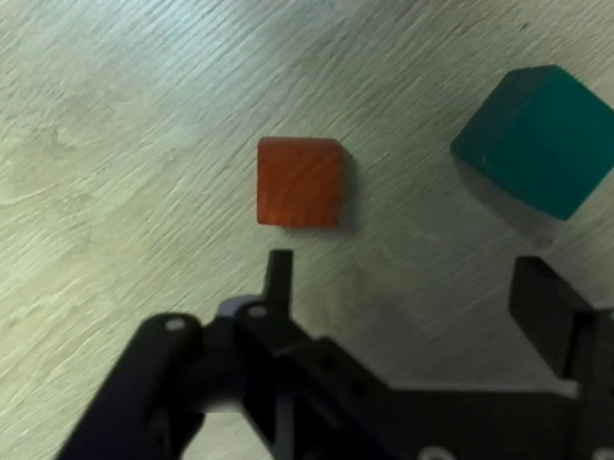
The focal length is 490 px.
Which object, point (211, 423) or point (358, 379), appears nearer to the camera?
point (358, 379)

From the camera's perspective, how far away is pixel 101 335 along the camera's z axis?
281 mm

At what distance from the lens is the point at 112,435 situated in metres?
0.081

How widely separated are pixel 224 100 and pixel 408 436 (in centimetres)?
21.1

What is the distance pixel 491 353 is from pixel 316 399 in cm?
23.6

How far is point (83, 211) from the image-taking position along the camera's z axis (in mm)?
263

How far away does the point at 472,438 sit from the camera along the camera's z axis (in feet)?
0.274

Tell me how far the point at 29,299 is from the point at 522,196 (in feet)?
0.873

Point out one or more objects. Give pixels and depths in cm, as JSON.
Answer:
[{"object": "green block", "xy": [552, 146], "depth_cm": 21.4}, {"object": "orange block", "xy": [300, 183], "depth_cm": 22.6}]

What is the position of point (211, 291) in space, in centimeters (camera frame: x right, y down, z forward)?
(-5.4, 3.5, 27.7)

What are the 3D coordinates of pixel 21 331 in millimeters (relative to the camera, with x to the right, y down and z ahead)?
(-162, 58, 279)

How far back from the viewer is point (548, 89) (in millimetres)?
208

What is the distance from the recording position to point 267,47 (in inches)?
9.70

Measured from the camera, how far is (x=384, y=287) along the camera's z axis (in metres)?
0.280

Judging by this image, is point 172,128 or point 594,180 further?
point 172,128

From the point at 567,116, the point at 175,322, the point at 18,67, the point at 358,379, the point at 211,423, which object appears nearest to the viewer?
the point at 358,379

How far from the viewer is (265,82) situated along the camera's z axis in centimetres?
25.0

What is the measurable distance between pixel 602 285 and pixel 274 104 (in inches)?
8.31
